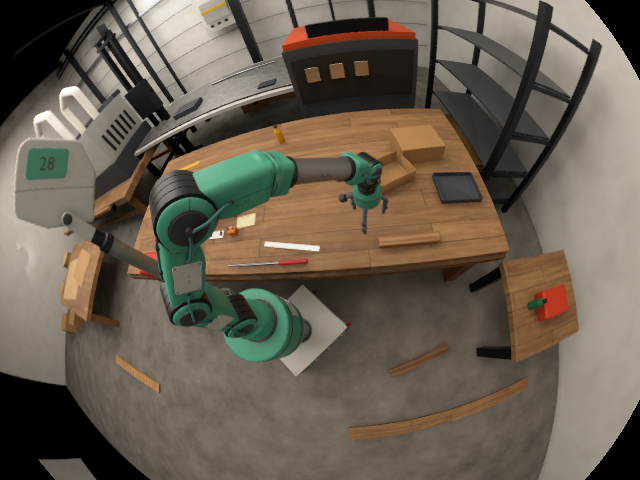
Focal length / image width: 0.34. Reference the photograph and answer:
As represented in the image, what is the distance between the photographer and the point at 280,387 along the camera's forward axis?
1.604 m

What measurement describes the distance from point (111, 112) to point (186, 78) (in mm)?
2740

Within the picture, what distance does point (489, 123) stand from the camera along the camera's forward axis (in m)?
1.606

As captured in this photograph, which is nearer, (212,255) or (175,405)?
(212,255)

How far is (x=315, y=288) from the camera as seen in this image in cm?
194.9

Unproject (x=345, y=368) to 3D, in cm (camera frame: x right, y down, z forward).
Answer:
(21.6, 108.6, 159.1)

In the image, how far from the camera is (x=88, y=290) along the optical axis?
182.2 centimetres

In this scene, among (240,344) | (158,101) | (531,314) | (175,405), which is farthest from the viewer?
(158,101)

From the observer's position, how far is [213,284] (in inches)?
85.81

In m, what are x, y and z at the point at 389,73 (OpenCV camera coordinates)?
(0.636, -1.524, 1.488)

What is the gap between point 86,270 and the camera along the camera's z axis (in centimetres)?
202.7

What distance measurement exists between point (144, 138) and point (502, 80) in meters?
5.505

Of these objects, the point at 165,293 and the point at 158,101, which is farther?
the point at 158,101

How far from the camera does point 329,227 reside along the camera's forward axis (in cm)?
121.3

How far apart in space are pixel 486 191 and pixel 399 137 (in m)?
0.688

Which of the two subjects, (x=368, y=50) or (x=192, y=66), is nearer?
(x=368, y=50)

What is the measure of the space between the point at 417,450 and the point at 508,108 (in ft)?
10.030

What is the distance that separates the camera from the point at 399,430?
1220 mm

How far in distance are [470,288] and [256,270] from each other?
1.818 metres

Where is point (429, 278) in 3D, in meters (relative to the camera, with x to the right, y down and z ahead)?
(0.995, 0.350, 1.765)

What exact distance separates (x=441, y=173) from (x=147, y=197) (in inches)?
189.01

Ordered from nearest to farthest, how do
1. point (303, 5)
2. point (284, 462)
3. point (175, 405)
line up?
point (284, 462), point (175, 405), point (303, 5)

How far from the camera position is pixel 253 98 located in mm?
2005
